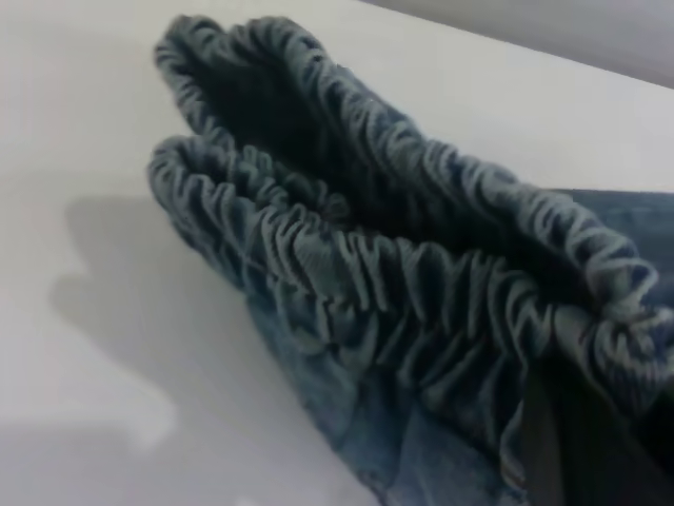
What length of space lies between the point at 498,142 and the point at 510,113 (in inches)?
0.95

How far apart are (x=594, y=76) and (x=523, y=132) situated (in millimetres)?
83

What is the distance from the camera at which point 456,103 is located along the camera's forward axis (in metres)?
0.367

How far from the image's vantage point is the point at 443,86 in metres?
0.367

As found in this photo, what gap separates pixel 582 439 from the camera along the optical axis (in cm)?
9.7

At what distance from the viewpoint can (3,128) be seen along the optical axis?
0.782ft

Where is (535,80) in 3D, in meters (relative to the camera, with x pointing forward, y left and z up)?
(0.399, -0.117, 0.111)

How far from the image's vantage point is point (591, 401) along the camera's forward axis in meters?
0.109

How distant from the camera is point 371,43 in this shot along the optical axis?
1.160ft

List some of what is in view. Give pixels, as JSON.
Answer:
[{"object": "ruched waistband", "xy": [401, 284]}]

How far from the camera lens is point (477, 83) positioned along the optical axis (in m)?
0.379

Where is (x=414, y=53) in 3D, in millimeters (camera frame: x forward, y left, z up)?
(366, -40, 117)

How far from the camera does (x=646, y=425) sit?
10.2cm

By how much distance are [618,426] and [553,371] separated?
1.9cm
